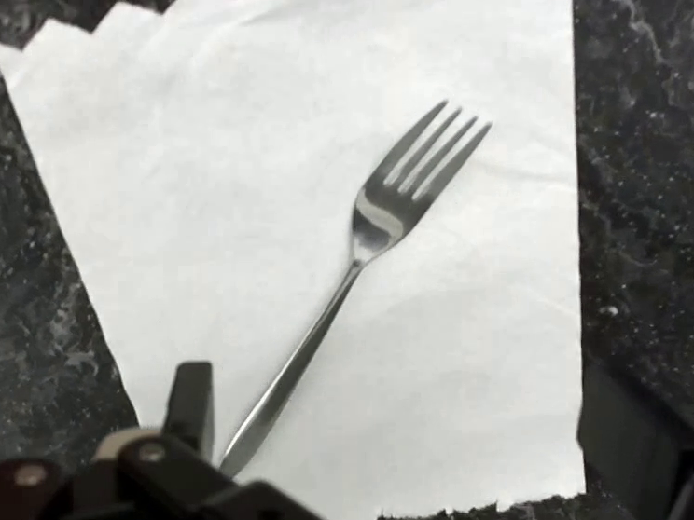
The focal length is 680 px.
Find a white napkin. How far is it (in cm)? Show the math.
Pixel: (212, 146)
Opposite edges: (77, 261), (577, 247)
Span in pixels = √((577 - 77)² + (261 - 247)²) = 500 px
Real span ≈ 19.8 cm
Depth = focal length · real span / span in pixels = 680 · 19.8 / 500 = 26.9 cm
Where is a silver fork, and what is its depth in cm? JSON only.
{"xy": [402, 188], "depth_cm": 25.7}
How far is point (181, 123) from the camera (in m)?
0.250
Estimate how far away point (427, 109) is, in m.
0.244
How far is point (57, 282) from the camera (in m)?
0.283
